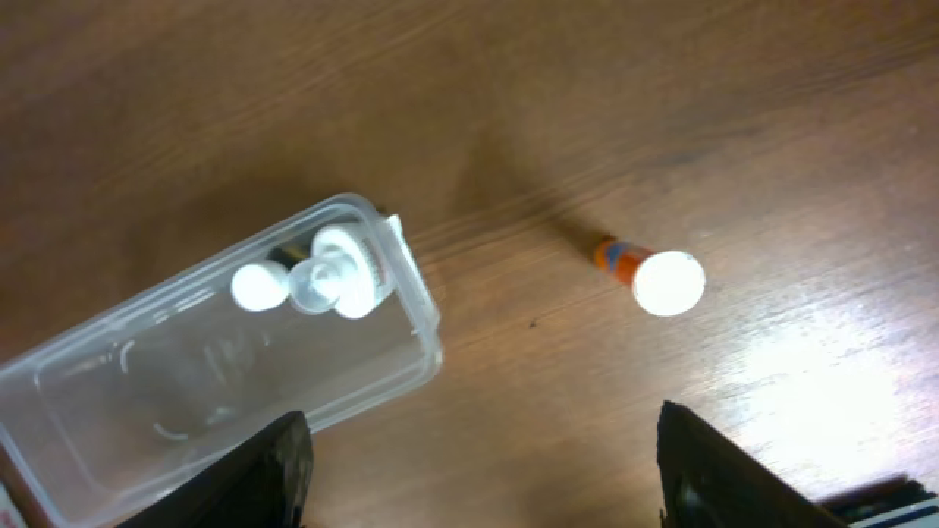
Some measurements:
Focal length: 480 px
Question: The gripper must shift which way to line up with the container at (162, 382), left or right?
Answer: left

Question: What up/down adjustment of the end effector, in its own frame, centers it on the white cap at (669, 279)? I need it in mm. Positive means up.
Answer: -41

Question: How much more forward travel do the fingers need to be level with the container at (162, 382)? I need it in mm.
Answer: 276

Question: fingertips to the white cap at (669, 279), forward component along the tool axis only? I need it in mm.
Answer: 154

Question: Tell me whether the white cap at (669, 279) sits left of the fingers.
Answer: Nope

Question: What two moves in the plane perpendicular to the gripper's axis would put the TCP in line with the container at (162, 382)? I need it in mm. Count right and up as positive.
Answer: -281, -209

